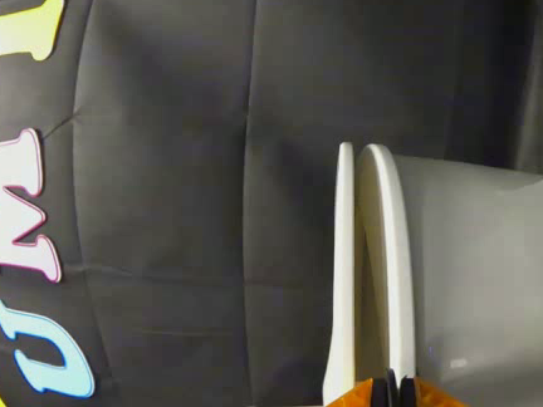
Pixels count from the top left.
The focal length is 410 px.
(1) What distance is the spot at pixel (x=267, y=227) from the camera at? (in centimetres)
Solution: 73.6 centimetres.
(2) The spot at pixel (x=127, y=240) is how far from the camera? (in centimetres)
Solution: I'd estimate 78.4 centimetres.
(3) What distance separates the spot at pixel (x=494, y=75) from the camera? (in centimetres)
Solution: It's 61.8 centimetres away.
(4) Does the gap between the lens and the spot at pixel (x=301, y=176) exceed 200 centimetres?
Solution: no
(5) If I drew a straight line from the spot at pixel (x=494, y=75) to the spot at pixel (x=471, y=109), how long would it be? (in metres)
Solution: Best guess: 0.087 metres.
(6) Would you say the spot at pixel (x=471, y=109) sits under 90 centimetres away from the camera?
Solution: yes
